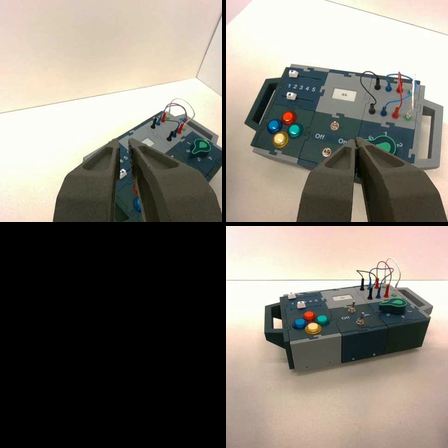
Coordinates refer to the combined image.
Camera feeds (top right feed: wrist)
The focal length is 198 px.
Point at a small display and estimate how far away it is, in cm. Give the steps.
Pixel: (345, 94)
Endpoints: (333, 93), (355, 96)
Size in pixels = sqrt((355 - 333)**2 + (96 - 93)**2) = 22 px
Actual size ~ 4.8 cm
Depth = focal length * actual size / size in pixels = 198 * 4.8 / 22 = 43.2 cm
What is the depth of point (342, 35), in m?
0.60
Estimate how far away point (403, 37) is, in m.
0.56
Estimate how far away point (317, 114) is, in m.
0.40
